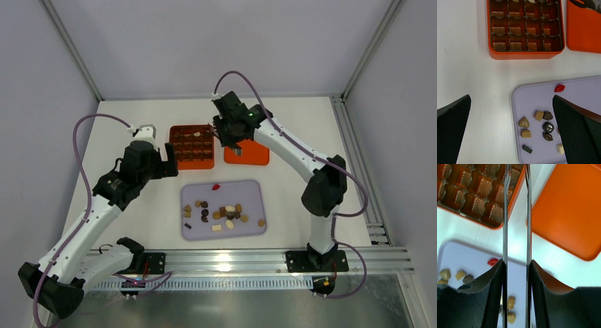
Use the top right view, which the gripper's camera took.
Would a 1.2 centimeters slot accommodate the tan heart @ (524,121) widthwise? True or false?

false

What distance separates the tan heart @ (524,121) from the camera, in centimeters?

Roughly 34.3 centimeters from the viewpoint.

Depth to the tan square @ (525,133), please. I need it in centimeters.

The camera is 33.3 centimeters from the tan square @ (525,133).

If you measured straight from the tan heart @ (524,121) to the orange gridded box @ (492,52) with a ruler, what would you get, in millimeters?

Around 187 millimeters, point to point.

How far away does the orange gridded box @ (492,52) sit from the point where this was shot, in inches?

11.8 inches from the camera.

